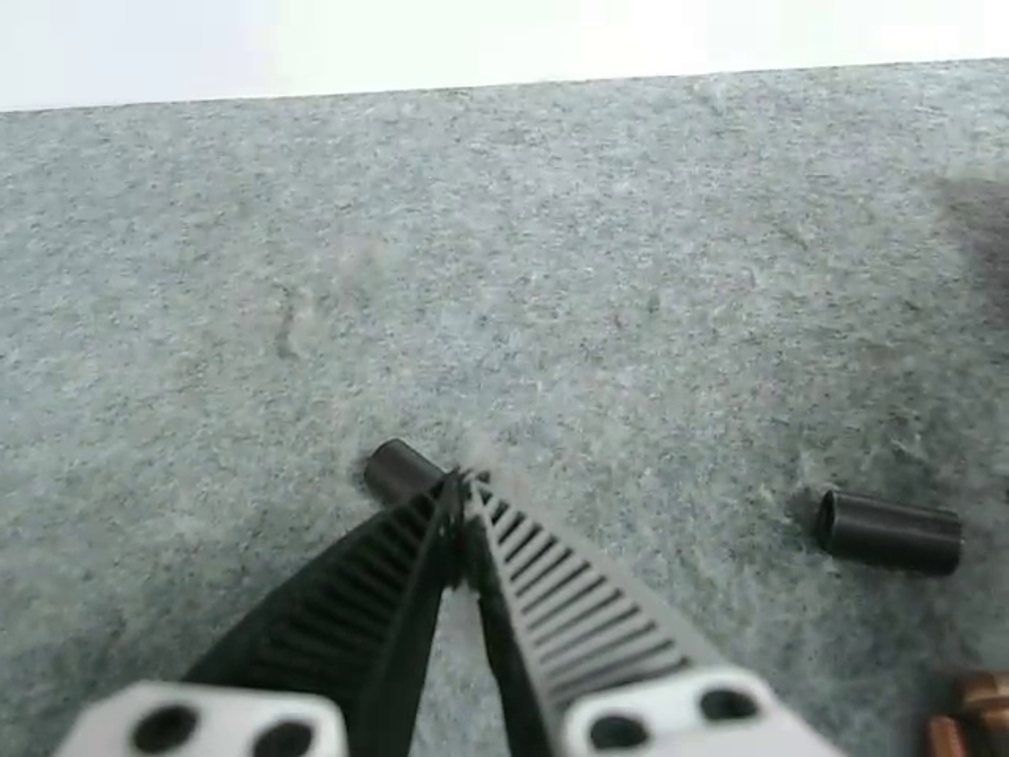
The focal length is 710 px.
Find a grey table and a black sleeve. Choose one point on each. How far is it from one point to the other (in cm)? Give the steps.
Grey table: at (631, 284), depth ≈ 28.9 cm
Black sleeve: at (398, 467), depth ≈ 21.5 cm
Gap in the image plane ≈ 10.6 cm
Depth gap = 28.9 − 21.5 = 7.4 cm
Distance = √(gap in the image plane² + depth gap²) = √(10.6² + 7.4²) = 12.9 cm
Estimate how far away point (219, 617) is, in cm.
20.0
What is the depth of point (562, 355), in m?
0.263
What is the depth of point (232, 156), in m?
0.371
